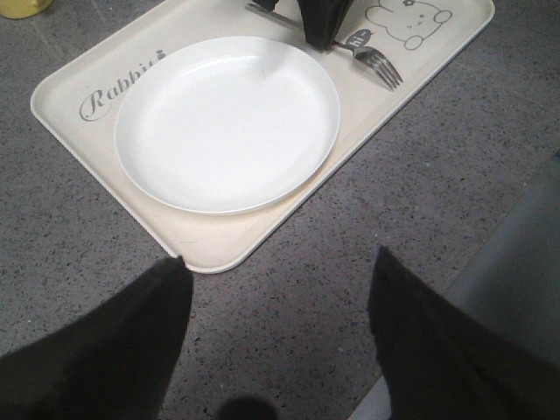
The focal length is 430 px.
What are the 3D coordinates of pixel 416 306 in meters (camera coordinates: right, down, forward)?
(0.029, 0.025, 0.092)

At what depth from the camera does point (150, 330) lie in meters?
0.092

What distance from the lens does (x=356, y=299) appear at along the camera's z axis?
0.937ft

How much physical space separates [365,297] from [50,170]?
10.81 inches

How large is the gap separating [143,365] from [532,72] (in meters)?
0.397

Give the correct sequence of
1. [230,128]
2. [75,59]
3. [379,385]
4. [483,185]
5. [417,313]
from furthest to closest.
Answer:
1. [75,59]
2. [230,128]
3. [483,185]
4. [379,385]
5. [417,313]

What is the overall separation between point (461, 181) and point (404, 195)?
0.044 m

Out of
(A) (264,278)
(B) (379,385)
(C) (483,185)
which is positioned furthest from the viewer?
(C) (483,185)

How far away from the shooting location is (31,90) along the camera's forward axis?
0.413 meters

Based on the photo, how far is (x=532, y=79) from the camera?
367mm

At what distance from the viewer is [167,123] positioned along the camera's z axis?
0.371m

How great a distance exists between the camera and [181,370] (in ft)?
0.890

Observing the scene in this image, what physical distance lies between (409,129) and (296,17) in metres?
0.171

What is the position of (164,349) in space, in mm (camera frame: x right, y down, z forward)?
(-27, 37, 101)

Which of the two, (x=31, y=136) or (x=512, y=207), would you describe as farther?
(x=31, y=136)

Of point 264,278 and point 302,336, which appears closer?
point 302,336

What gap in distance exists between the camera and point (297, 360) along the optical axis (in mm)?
269

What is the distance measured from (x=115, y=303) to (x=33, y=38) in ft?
1.530

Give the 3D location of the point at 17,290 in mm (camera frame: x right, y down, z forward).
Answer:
(-188, 71, 309)

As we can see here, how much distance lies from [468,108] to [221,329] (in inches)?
10.31

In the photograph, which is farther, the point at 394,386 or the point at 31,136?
the point at 31,136

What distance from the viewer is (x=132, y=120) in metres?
0.364

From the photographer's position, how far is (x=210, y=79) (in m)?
0.395
